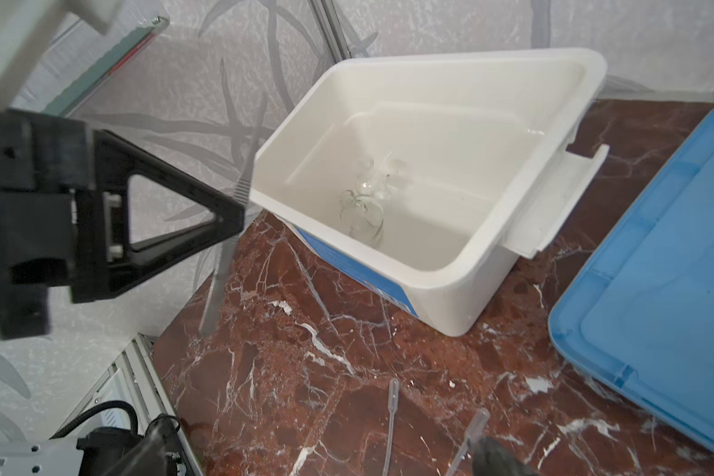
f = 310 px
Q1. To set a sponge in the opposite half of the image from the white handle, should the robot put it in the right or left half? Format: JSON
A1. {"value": "left"}

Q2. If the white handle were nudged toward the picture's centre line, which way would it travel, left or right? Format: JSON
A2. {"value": "left"}

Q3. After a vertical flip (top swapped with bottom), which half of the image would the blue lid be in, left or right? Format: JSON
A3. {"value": "right"}

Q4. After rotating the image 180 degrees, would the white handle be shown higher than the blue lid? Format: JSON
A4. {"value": "no"}

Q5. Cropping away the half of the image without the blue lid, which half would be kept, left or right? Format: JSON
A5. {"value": "right"}

